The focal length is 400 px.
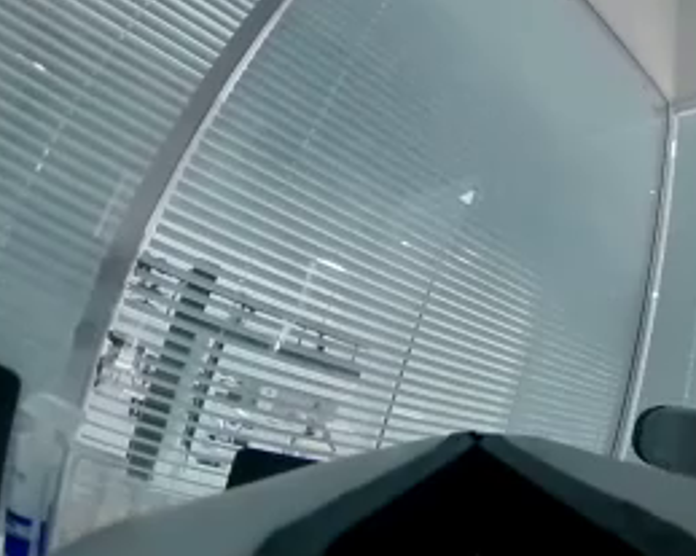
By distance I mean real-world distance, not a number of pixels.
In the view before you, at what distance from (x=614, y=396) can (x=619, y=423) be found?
97 millimetres

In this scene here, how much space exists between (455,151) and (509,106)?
0.20 meters

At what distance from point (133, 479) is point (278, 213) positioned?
17.58 inches

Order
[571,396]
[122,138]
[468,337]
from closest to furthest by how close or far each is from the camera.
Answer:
1. [122,138]
2. [468,337]
3. [571,396]

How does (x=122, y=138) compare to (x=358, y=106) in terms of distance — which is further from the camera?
(x=358, y=106)

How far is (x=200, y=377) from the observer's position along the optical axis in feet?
2.00

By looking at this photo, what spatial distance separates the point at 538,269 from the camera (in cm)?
84.0

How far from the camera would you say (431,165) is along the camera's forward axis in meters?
0.74

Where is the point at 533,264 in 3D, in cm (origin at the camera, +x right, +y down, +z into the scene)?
(40.7, -2.6, 83.4)

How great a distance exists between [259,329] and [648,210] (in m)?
1.17

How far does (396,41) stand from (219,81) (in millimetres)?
339

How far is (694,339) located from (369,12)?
116.4 centimetres

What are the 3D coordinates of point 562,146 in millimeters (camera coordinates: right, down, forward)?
(517, -329, 866)

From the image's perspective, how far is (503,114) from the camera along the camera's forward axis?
797mm

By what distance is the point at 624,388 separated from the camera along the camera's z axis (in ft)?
3.22

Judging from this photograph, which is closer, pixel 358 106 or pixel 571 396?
pixel 358 106

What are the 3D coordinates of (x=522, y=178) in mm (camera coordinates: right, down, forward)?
(379, -222, 819)

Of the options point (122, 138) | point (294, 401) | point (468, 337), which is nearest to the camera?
point (122, 138)

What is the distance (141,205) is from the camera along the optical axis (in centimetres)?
56.8

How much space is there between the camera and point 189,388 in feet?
1.99

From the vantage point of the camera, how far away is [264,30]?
61.6cm

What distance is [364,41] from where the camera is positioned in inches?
26.73

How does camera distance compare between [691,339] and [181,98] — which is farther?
[691,339]
